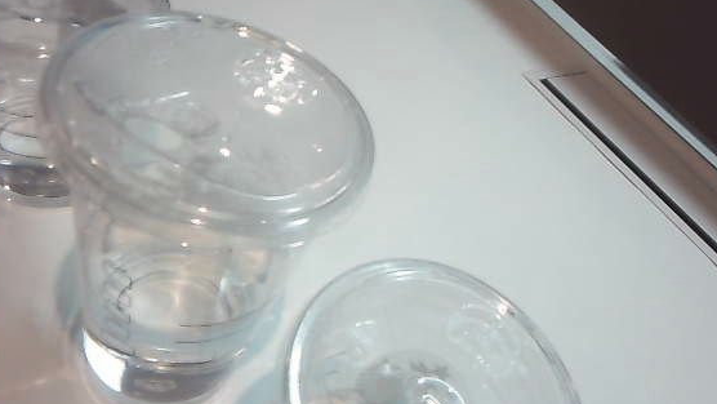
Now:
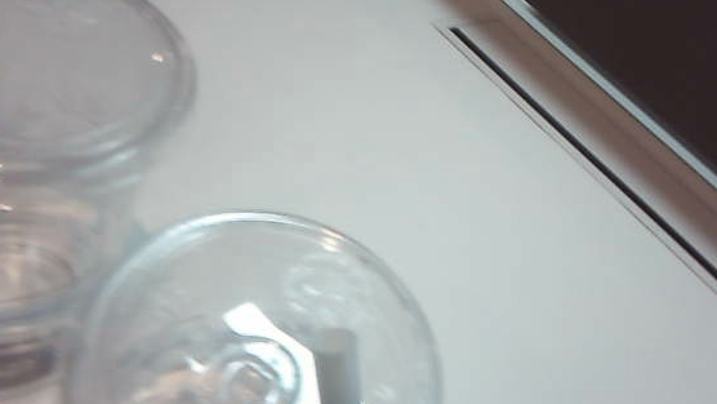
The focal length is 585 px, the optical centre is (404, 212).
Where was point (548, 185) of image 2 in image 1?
[637, 237]
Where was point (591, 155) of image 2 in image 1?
[678, 209]
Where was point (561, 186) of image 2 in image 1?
[649, 239]
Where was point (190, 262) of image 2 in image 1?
[371, 305]
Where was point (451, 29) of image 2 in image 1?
[542, 81]
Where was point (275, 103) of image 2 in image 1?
[383, 149]
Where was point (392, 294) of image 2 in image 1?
[537, 346]
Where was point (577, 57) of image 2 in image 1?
[662, 110]
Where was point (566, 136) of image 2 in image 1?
[653, 189]
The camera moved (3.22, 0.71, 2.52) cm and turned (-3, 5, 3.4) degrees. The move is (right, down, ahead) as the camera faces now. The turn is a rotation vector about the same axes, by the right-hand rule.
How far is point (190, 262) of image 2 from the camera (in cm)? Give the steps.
Same point in image 1: (371, 305)
Lens distortion: small
Without the rotation = (371, 305) rotated by (3, -5, -3.4) degrees = (325, 278)
Shift in x = 325 - 190 = 135 px
Pixels from centre = 325 - 404 = -79 px
Depth = (focal length * move right - pixels from centre * move ahead) / shift = (585 * 3.22 - (-79) * 2.52) / 135 = (1883.7 - (-199.08)) / 135 = 2082.78 / 135 = 15.4 cm
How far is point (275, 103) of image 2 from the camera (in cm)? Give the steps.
Same point in image 1: (383, 149)
Lens distortion: small
Without the rotation = (383, 149) rotated by (3, -5, -3.4) degrees = (327, 120)
Shift in x = 327 - 275 = 52 px
Pixels from centre = 327 - 404 = -77 px
Depth = (focal length * move right - pixels from centre * move ahead) / shift = (585 * 3.22 - (-77) * 2.52) / 52 = (1883.7 - (-194.04)) / 52 = 2077.74 / 52 = 40.0 cm
